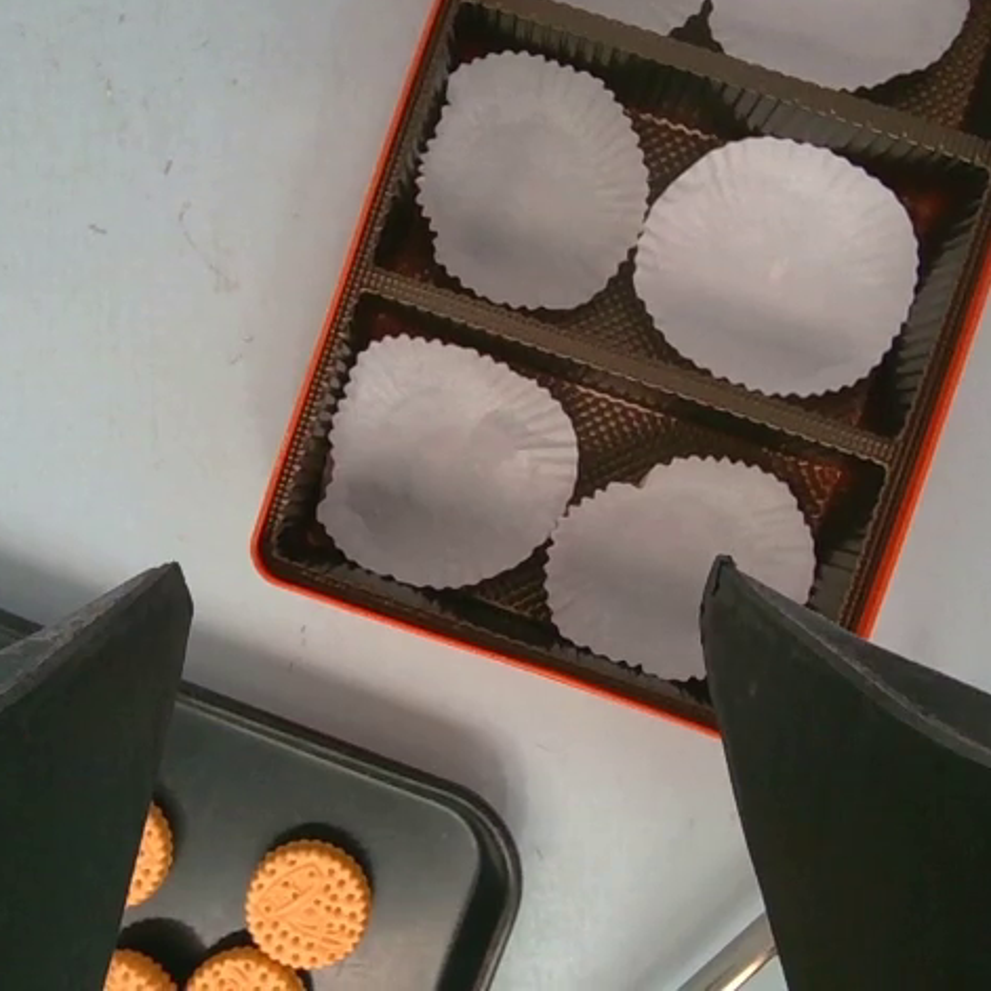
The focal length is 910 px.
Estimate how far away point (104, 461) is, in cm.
36.0
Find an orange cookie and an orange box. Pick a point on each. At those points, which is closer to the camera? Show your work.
Orange cookie: at (310, 884), depth ≈ 34.5 cm
Orange box: at (527, 24), depth ≈ 30.7 cm
Comparison: 30.7 < 34.5
Answer: orange box
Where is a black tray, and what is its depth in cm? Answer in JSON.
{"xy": [261, 781], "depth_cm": 35.6}
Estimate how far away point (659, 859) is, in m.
0.35
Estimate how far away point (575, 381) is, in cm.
33.0
